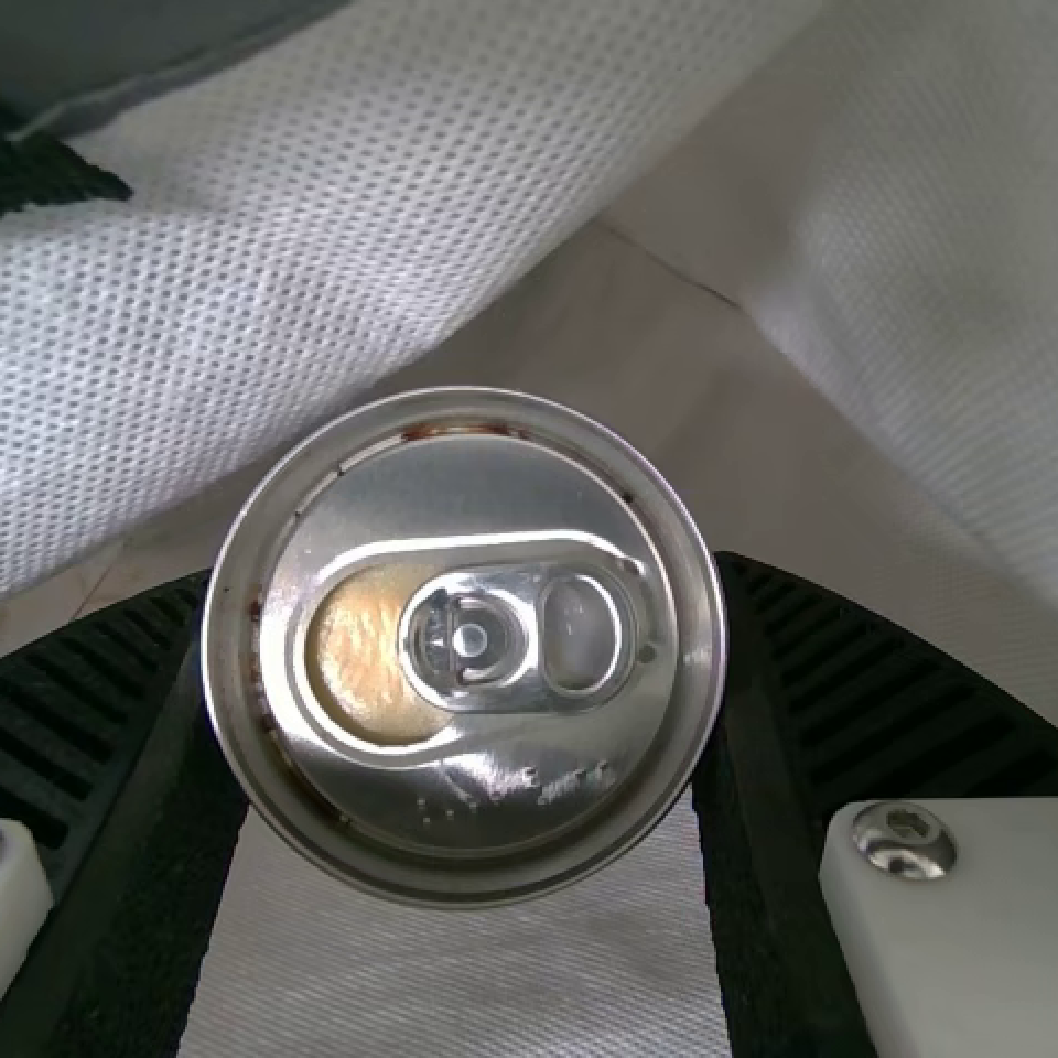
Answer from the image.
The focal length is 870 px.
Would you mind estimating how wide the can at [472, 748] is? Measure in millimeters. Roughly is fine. 55
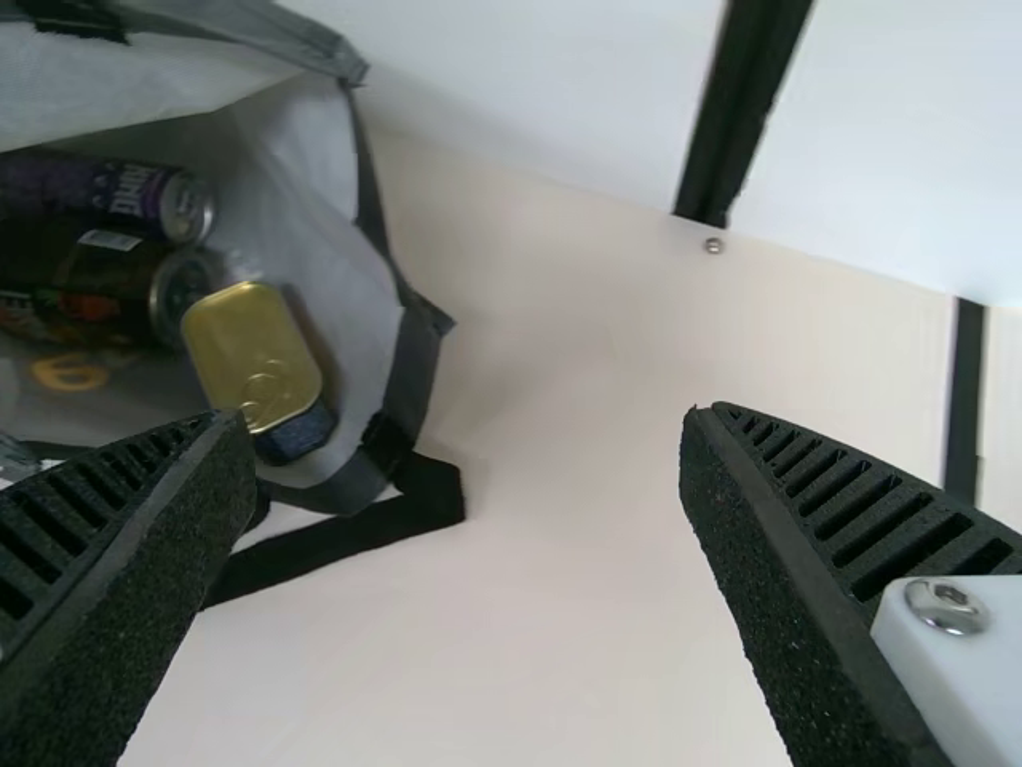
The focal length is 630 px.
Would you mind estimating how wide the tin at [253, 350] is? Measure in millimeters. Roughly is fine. 58
